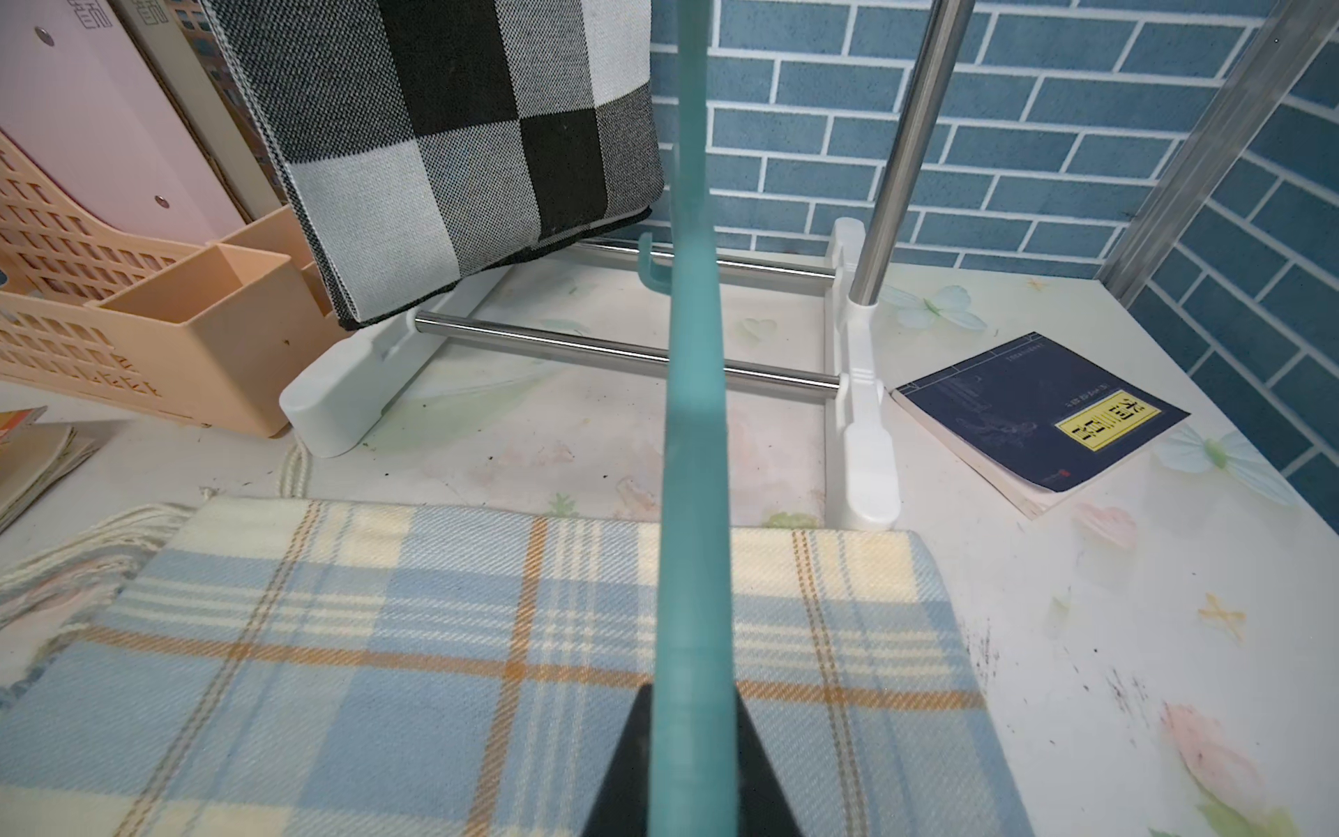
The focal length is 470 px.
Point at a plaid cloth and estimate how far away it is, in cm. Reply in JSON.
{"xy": [457, 129], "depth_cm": 31.0}
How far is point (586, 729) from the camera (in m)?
0.212
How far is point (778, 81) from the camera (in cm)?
47.8
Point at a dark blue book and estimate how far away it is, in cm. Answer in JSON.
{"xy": [1029, 402], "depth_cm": 38.1}
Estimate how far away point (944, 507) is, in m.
0.320
